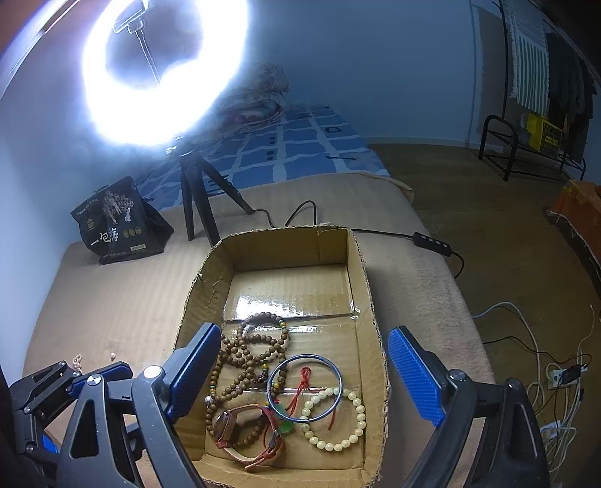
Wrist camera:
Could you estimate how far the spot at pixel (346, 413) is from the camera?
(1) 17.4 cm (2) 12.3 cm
1
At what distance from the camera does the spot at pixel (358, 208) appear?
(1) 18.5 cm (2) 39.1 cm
2
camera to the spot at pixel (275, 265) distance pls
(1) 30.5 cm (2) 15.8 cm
1
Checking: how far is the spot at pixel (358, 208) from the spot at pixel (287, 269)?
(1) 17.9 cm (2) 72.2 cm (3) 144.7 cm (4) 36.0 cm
1
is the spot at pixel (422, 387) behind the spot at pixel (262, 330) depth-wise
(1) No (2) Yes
1
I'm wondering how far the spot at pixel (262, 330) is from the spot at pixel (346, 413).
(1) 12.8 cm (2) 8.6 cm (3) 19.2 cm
1
